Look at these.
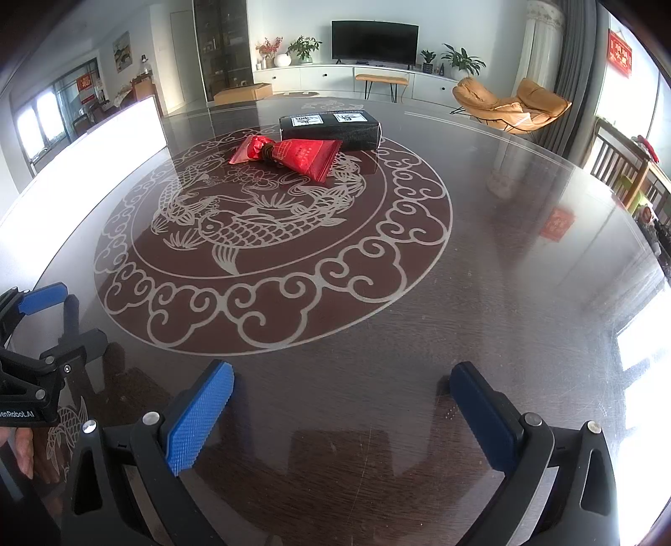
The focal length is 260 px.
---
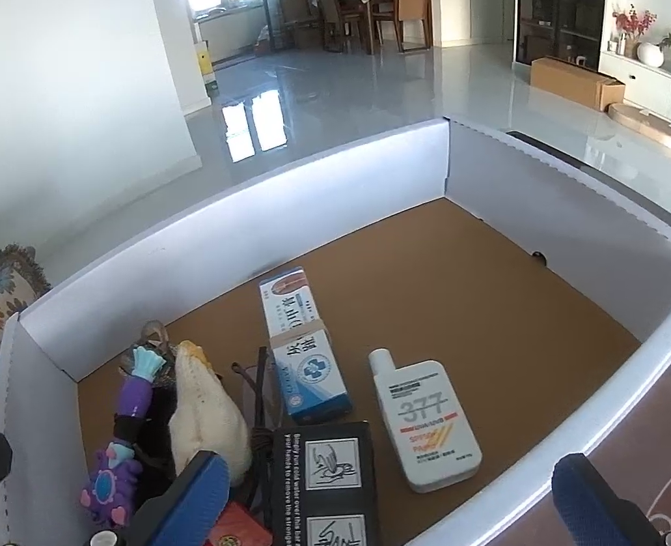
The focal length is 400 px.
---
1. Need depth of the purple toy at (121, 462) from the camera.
8.3 inches
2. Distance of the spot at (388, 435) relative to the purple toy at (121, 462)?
7.3 inches
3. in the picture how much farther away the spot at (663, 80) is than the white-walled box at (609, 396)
64.3 inches
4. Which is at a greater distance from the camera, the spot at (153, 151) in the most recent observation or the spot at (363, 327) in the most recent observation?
the spot at (153, 151) in the most recent observation
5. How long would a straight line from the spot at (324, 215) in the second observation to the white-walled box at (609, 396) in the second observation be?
12.2 inches
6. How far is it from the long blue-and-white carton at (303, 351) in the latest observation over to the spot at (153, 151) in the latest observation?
87.3 inches
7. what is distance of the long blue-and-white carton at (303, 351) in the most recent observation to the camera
11.0 inches
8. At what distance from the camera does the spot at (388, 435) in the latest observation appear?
10.0 inches
